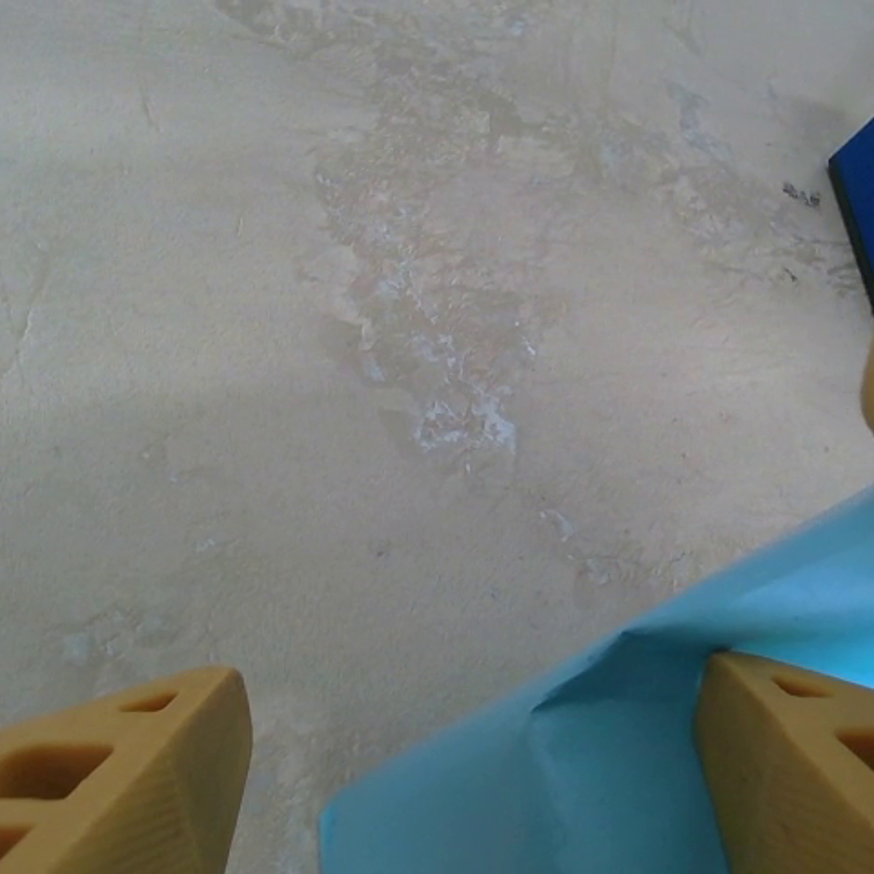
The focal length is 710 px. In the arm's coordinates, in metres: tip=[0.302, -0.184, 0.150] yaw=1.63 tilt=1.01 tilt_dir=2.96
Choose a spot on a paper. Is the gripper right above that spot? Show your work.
Paper: at (589, 774)
Going straight down, the gripper lands at: (301, 762)
Error right in the image: about 0.012 m
Error up in the image: about -0.010 m
Image right, in the arm's axes = (cos(yaw), sin(yaw)) = (cos(1.63), sin(1.63)) = (-0.059, 0.998)
Image up, in the arm's axes = (-sin(yaw), cos(yaw)) = (-0.998, -0.059)
Move = error right * image right + error up * image up = 0.012 * (-0.059, 0.998) + (-0.010) * (-0.998, -0.059) = (0.009, 0.013) m
Target = tip + move = (0.302, -0.184) + (0.009, 0.013) = (0.311, -0.171) m
Length of the move = sqrt(0.009^2 + 0.013^2) = 0.016 m
Lined up (within 0.02 m)? 0.016 < 0.02, so yes
